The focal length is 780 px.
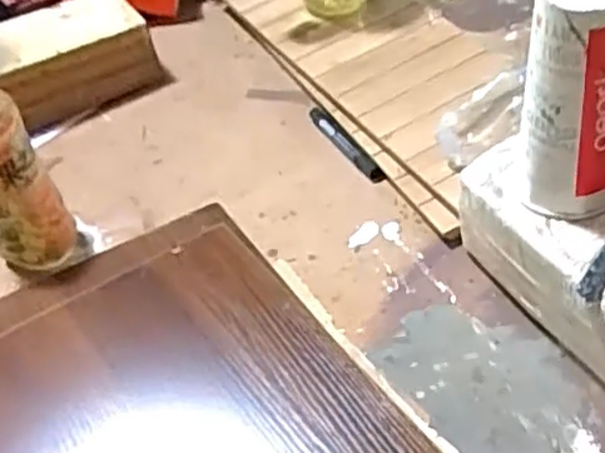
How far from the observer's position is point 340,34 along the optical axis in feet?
3.162

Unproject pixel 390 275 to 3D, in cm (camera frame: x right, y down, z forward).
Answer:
(8.2, 4.6, 71.4)

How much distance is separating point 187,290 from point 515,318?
28.8cm

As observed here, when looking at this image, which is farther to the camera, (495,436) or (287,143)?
(287,143)

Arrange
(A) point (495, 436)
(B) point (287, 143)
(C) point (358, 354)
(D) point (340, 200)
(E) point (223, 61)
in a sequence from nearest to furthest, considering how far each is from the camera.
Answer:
1. (A) point (495, 436)
2. (C) point (358, 354)
3. (D) point (340, 200)
4. (B) point (287, 143)
5. (E) point (223, 61)

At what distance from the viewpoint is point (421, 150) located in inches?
30.78

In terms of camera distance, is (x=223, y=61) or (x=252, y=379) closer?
(x=252, y=379)

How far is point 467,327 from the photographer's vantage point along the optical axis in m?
0.651

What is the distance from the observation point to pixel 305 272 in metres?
0.742

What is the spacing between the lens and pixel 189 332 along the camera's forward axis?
0.678 m

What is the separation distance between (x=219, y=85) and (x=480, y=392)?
0.559 m

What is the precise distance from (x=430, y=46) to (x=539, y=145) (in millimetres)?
386

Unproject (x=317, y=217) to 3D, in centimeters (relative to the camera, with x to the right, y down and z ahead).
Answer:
(1.7, -0.8, 78.8)

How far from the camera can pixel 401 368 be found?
2.092 ft

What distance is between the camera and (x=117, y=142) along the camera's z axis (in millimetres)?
922

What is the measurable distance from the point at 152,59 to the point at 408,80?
12.85 inches

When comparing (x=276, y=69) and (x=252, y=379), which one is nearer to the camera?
(x=252, y=379)

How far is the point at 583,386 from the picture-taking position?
0.584 meters

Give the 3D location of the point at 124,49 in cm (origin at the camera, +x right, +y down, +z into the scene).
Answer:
(-20.1, -20.2, 97.6)

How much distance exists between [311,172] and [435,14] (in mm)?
279

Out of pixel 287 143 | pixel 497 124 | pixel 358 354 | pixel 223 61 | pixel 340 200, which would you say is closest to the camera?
pixel 358 354

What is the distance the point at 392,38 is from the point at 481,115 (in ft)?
0.724

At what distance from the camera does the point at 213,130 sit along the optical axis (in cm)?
94.4
